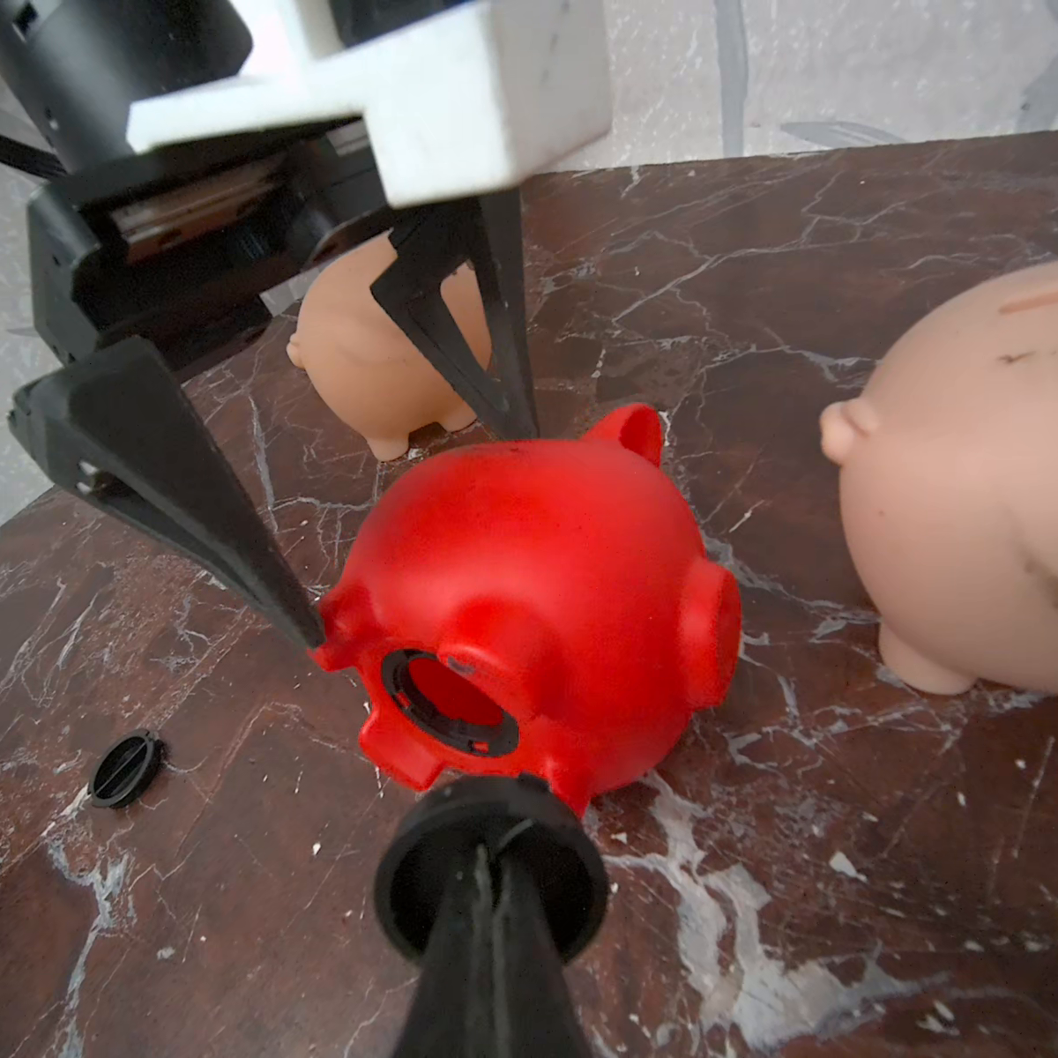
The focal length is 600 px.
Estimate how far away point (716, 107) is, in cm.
50.5
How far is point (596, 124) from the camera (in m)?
0.094
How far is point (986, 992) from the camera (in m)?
0.139
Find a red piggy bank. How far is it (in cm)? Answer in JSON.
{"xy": [531, 607], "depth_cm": 14.2}
